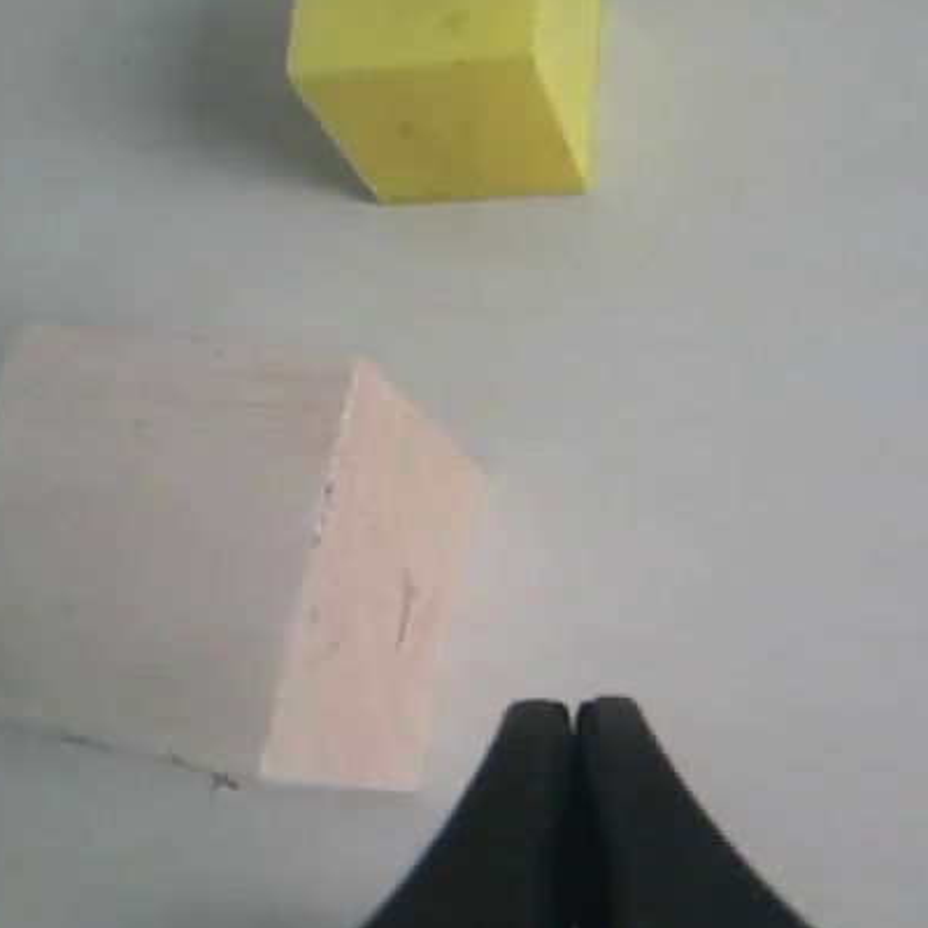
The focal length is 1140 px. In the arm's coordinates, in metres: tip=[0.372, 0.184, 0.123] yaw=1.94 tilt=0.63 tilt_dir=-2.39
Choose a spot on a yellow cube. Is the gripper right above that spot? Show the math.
Yellow cube: pixel (440, 68)
Spot straight below the gripper: (720, 756)
Gap right in the image ≈ -0.057 m
Gap up in the image ≈ 0.154 m
Image right, in the arm's axes = (cos(yaw), sin(yaw)) = (cos(1.94), sin(1.94)) = (-0.361, 0.933)
Image up, in the arm's axes = (-sin(yaw), cos(yaw)) = (-0.933, -0.361)
Move = gap right · image right + gap up · image up = -0.057 · (-0.361, 0.933) + 0.154 · (-0.933, -0.361) = (-0.123, -0.109) m
New position = tip + move = (0.372, 0.184) + (-0.123, -0.109) = (0.249, 0.075) m
Length of the move = √((-0.123)² + (-0.109)²) = 0.164 m
Lined up (within 0.02 m)? 0.164 ≥ 0.02, so no
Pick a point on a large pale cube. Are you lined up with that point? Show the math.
Large pale cube: pixel (203, 559)
Spot straight below the gripper: (720, 756)
Gap right in the image ≈ -0.088 m
Gap up in the image ≈ 0.036 m
Image right, in the arm's axes = (cos(yaw), sin(yaw)) = (cos(1.94), sin(1.94)) = (-0.361, 0.933)
Image up, in the arm's axes = (-sin(yaw), cos(yaw)) = (-0.933, -0.361)
Move = gap right · image right + gap up · image up = -0.088 · (-0.361, 0.933) + 0.036 · (-0.933, -0.361) = (-0.002, -0.095) m
New position = tip + move = (0.372, 0.184) + (-0.002, -0.095) = (0.370, 0.089) m
Length of the move = √((-0.002)² + (-0.095)²) = 0.095 m
Lined up (within 0.02 m)? 0.095 ≥ 0.02, so no
